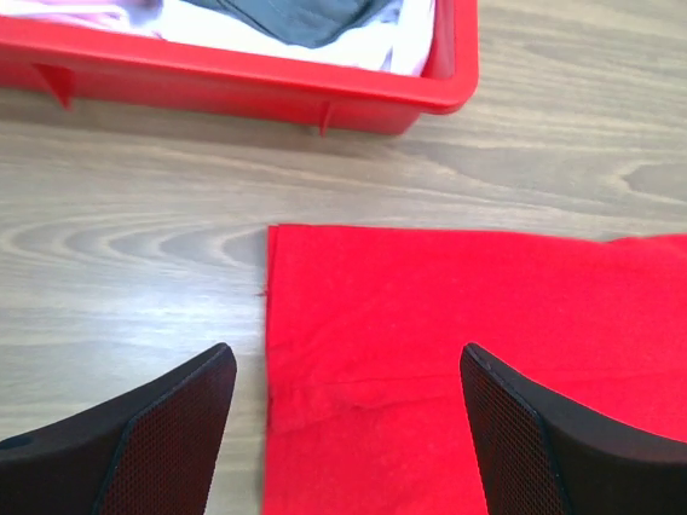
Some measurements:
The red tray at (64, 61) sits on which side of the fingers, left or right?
left
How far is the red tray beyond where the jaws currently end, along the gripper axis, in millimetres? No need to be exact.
about 135 mm
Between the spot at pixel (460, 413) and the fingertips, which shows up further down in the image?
the spot at pixel (460, 413)
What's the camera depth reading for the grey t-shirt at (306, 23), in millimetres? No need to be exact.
about 260 mm
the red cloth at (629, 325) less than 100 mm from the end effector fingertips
no
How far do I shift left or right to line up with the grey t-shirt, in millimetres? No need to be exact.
26 mm left
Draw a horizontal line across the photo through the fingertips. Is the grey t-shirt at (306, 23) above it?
yes
